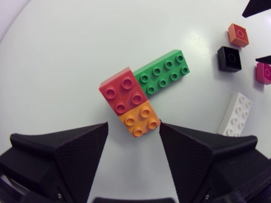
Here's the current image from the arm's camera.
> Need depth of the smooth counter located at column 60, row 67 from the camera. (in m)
0.191 meters
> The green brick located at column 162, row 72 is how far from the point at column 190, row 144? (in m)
0.093 meters
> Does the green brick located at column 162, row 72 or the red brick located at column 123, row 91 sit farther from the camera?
The green brick
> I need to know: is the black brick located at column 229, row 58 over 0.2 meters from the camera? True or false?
False
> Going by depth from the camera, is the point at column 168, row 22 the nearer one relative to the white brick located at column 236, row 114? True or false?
False
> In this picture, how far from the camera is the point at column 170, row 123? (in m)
0.164 meters
